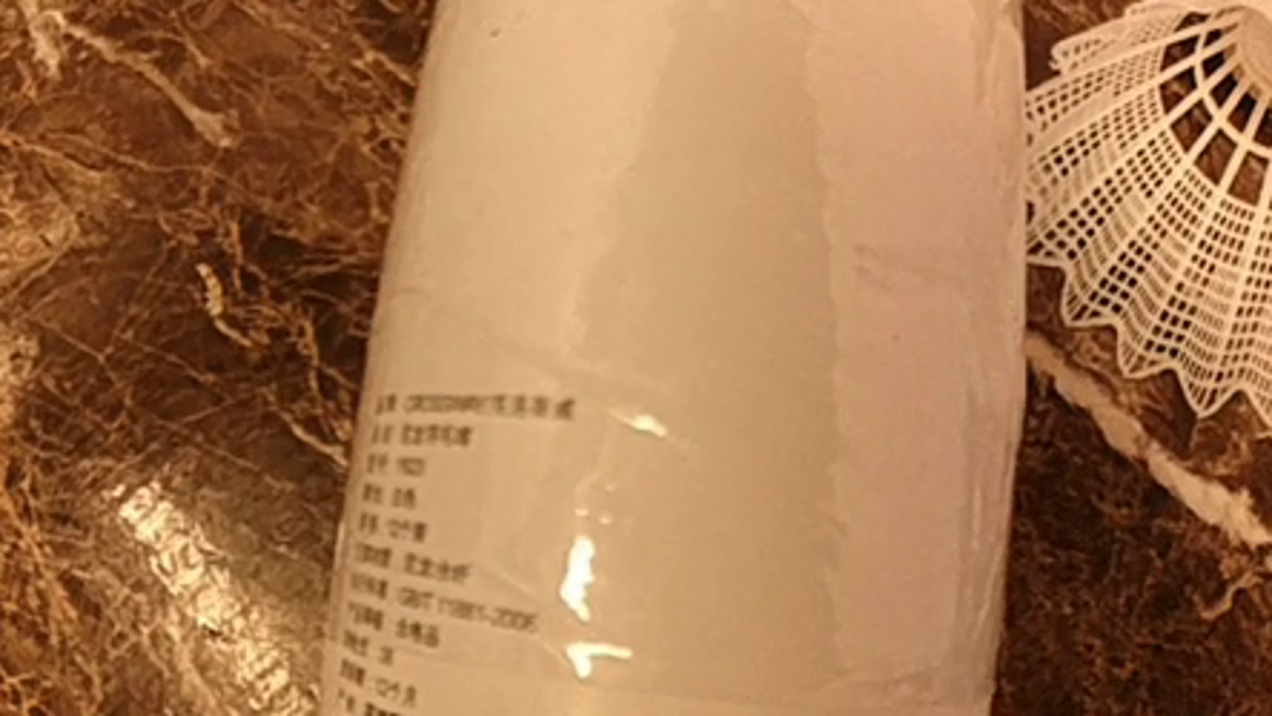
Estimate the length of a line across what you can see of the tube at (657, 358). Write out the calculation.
Physical span ≈ 5.6 cm
Edge pixels: (375, 330), (1020, 395)
Span in pixels = √((1020 - 375)² + (395 - 330)²) = 648 px
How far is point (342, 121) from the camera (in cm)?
13.9
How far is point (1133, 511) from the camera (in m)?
0.128
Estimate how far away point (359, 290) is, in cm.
13.4
